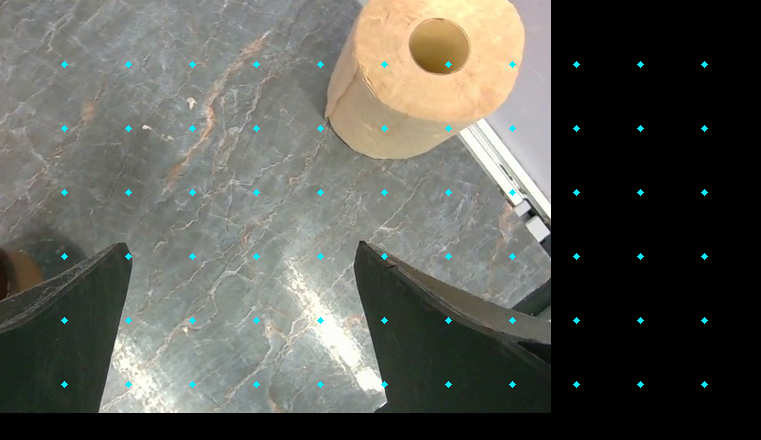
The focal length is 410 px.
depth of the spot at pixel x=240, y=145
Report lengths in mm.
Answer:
Around 371 millimetres.
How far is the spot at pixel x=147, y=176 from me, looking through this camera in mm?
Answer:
Around 362 millimetres.
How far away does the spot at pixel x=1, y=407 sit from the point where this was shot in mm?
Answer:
Around 68 millimetres.
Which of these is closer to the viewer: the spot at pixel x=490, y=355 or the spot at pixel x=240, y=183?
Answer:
The spot at pixel x=490, y=355.
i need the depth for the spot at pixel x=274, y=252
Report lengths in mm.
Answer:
Around 363 millimetres.
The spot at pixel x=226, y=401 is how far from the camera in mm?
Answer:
Around 347 millimetres.
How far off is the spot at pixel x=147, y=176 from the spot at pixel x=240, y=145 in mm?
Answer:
Around 90 millimetres.
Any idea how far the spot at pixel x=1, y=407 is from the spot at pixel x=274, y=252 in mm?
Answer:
Around 299 millimetres.
